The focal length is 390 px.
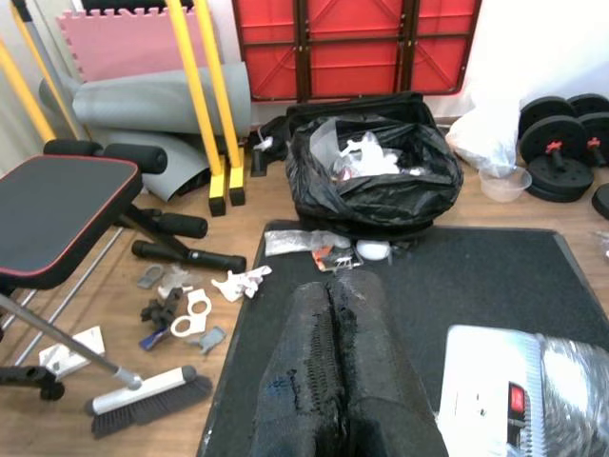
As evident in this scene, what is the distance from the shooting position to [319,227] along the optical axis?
117.2cm

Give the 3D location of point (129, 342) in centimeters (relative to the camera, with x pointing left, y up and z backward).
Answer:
(45.6, -29.5, -99.1)

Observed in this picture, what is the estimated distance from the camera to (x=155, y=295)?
1.095 m

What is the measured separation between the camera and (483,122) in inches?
55.30

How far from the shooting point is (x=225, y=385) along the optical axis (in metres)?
0.893

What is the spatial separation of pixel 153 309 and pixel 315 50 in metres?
1.024

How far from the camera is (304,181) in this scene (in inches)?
41.88

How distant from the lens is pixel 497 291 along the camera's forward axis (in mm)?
1037

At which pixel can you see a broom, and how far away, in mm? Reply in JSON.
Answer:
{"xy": [151, 394], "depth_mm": 805}

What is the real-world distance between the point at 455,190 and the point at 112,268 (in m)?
1.037

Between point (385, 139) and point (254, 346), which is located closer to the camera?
point (254, 346)

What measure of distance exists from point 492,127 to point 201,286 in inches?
44.61

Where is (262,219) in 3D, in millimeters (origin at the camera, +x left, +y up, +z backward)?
(154, 26, -1308)

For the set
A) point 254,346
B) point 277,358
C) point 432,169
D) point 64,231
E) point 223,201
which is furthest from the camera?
point 223,201

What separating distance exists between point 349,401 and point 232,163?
1418 millimetres

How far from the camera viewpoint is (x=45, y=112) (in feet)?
4.187

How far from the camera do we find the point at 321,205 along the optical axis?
105.1 cm

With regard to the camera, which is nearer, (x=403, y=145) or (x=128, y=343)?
(x=128, y=343)
